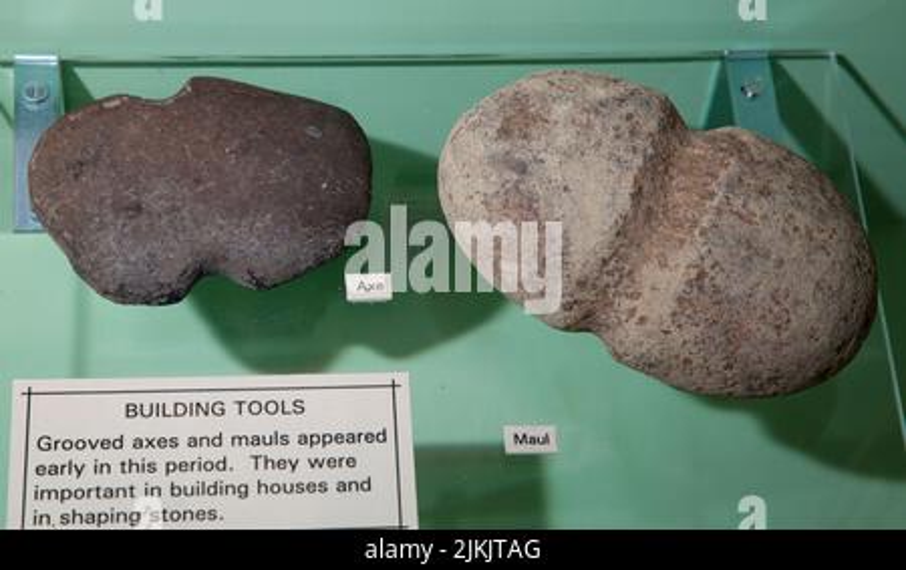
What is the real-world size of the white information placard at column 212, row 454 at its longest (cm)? 14.2 centimetres
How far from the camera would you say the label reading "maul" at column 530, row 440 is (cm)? 70.2 centimetres
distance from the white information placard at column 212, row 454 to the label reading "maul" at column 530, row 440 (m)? 0.138 metres
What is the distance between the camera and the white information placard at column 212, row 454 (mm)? 628 millimetres
